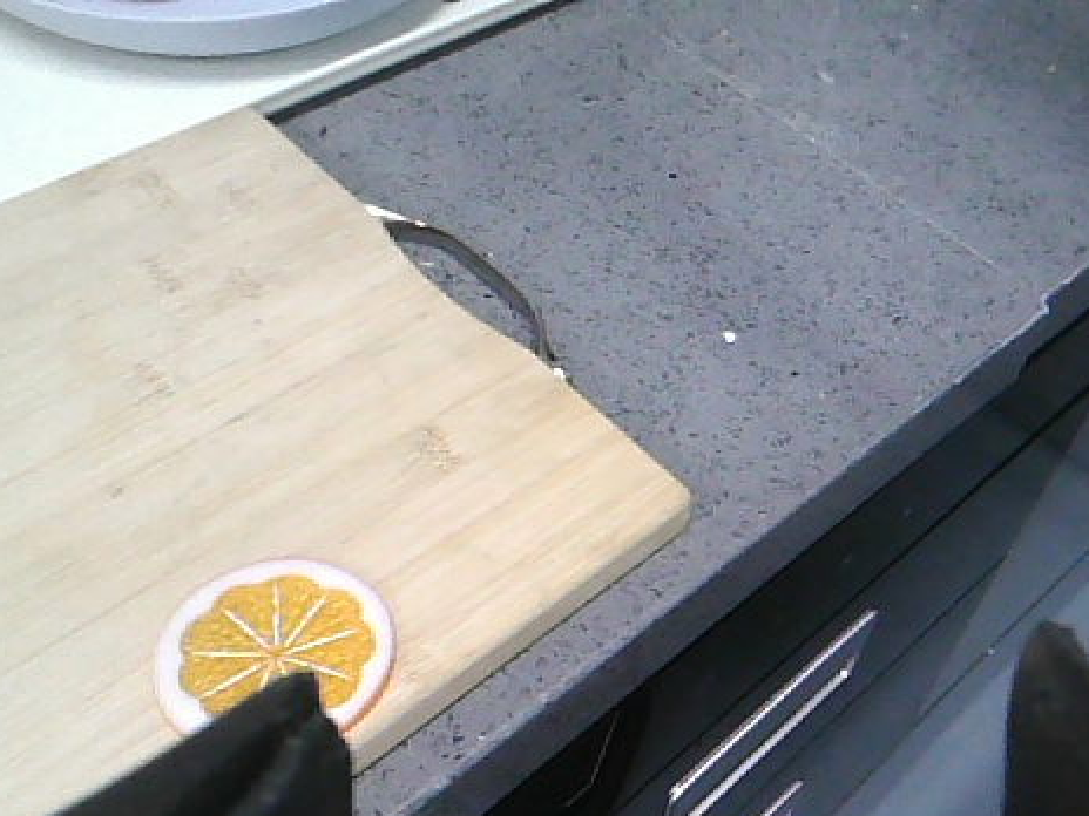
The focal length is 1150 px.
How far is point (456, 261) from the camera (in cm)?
41.3
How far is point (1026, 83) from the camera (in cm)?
51.4
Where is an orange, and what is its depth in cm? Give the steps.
Pixel: (271, 620)
Edge pixels: (159, 648), (394, 641)
Size in pixels = sqrt((394 - 159)**2 + (648 - 641)**2) = 235 px
True size ~ 6.0 cm
Distance = focal length * true size / size in pixels = 1150 * 6.0 / 235 = 29.4 cm
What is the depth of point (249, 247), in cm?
39.7
